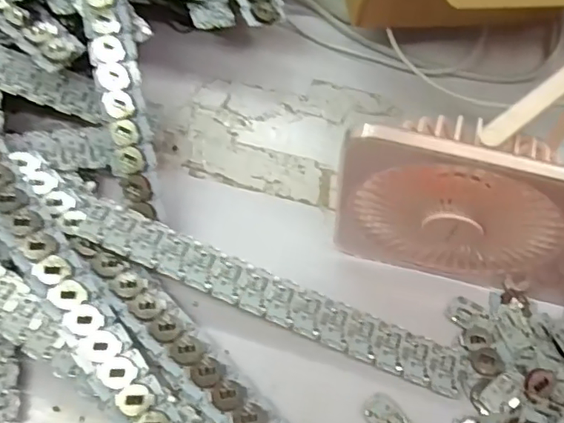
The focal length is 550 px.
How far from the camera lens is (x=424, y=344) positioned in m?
0.330

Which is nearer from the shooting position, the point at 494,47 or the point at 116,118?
the point at 116,118

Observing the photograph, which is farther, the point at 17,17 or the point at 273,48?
the point at 273,48

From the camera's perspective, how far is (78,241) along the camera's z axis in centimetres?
35.3

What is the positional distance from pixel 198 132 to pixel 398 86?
0.162 meters

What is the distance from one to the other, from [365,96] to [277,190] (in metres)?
0.111

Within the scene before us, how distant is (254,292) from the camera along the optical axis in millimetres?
342

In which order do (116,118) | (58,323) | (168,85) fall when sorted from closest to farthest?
1. (58,323)
2. (116,118)
3. (168,85)

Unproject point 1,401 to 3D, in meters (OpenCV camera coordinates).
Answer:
(-0.157, 0.109, 0.326)

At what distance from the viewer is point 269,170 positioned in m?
0.400

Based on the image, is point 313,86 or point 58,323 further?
point 313,86

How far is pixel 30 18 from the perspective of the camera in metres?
0.394

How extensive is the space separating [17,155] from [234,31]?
188 mm

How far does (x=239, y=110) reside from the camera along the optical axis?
1.399 feet

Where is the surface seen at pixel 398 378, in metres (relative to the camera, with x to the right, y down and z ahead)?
(0.071, 0.101, 0.319)

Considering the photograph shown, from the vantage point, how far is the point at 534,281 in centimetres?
34.5

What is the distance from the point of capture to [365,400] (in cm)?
31.7

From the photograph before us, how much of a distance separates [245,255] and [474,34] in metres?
0.272

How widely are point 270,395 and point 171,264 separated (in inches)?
3.98

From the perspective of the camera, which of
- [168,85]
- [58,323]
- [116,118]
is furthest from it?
[168,85]

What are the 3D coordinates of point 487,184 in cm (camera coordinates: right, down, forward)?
(11.5, -1.6, 29.5)

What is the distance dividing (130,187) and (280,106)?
0.432 feet

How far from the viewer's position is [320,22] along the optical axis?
457 mm
